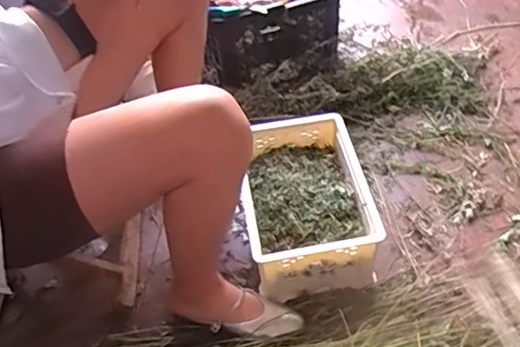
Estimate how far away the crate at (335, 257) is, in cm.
109.5
